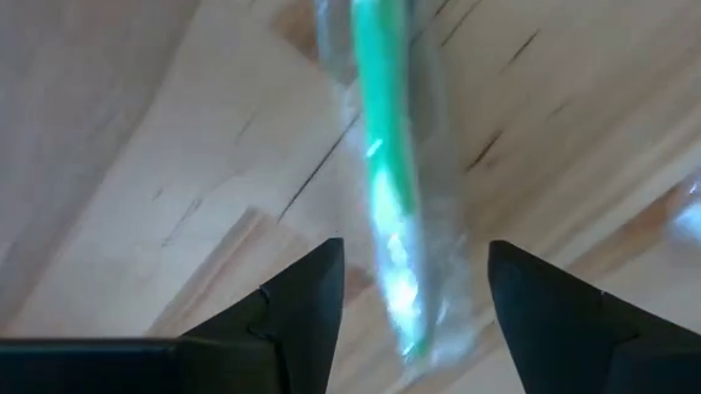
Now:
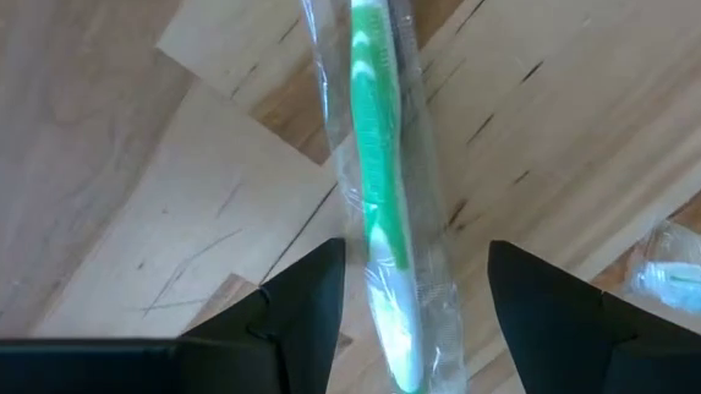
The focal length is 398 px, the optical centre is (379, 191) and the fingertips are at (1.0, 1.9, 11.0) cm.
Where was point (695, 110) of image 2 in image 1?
out of view
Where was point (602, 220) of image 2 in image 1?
[646, 156]
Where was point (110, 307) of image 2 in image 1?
[125, 243]
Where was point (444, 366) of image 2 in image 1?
[451, 317]
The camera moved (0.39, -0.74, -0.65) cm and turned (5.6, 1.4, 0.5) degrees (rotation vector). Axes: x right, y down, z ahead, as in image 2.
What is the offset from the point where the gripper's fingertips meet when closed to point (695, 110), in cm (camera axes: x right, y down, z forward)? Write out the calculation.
In image 1: out of view, so can't triangulate
Depth by eye ≈ 10.1 cm
Right of the camera ≈ 8.2 cm
Down from the camera ≈ -2.1 cm
From the fingertips = (right, down, depth) - fingertips = (8.2, -2.1, 10.1) - (1.0, 1.9, 11.0) = (7.2, -4.0, -0.9) cm
Would closing now pinch that exact spot? no
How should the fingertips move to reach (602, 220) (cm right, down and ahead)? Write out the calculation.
In image 1: (646, 156)
Lens distortion: small
Corrected for the turn = (646, 156) rotated by (-5.6, -1.4, -0.5) degrees = (631, 193)
Disparity in x = 631 - 602 = 29 px
Pixels from centre = 631 - 379 = 252 px
Depth = (focal length · move right - pixels from centre · move ahead) / disparity = (398 · 0.39 - 252 · (-0.65)) / 29 = (155.22 - (-163.8)) / 29 = 319.02 / 29 = 11.0 cm
Right of the camera = (x - centre x) · depth / focal length = (602 - 379) · 11.0 / 398 = 6.2 cm
Down from the camera = (y - centre y) · depth / focal length = (220 - 191) · 11.0 / 398 = 0.8 cm
From the fingertips = (right, down, depth) - fingertips = (6.2, 0.8, 11.0) - (1.0, 1.9, 11.0) = (5.2, -1.1, 0.0) cm
Would closing now pinch that exact spot? no
